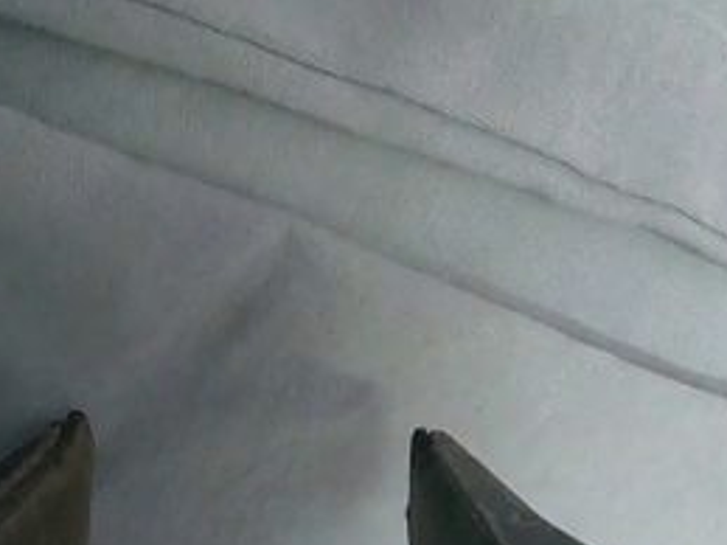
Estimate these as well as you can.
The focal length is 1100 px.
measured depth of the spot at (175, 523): 16.2 centimetres
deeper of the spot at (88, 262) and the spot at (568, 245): the spot at (568, 245)
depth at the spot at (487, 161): 17.0 centimetres
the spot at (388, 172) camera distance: 16.2 centimetres
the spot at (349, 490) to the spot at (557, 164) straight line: 6.1 centimetres
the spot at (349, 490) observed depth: 17.6 centimetres
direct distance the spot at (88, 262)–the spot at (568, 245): 8.1 centimetres
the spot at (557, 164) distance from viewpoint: 17.7 centimetres
